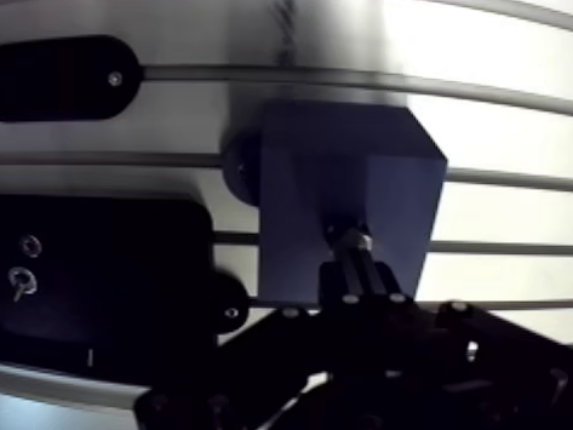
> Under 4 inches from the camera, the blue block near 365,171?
no
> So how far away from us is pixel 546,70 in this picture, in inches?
8.7 inches
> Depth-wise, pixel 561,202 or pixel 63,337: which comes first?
pixel 561,202
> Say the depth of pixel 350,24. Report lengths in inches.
8.4 inches
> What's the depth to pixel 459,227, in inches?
10.8 inches
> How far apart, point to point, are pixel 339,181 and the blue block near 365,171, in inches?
0.4 inches
